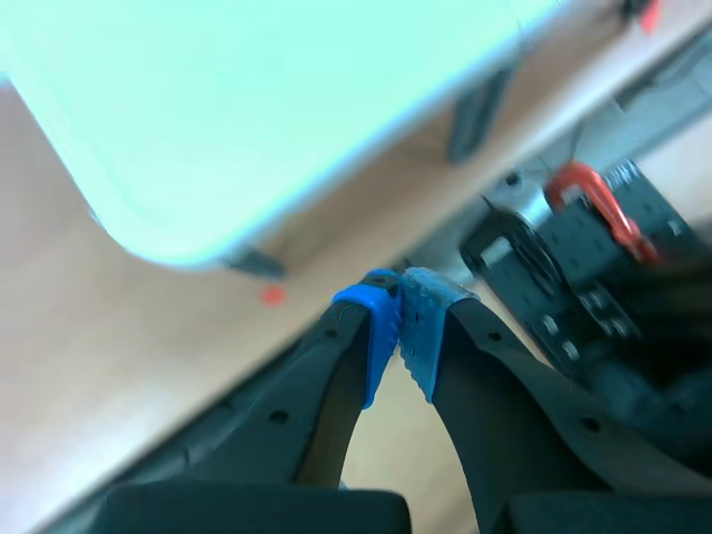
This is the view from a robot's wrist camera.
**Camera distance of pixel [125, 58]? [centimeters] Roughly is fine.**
29 centimeters

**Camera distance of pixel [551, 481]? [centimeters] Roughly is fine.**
7 centimeters

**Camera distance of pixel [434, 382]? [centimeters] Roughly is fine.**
11 centimeters

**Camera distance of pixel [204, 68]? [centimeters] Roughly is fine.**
28 centimeters

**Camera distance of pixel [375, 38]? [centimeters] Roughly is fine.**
27 centimeters

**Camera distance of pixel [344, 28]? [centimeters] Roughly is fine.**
27 centimeters

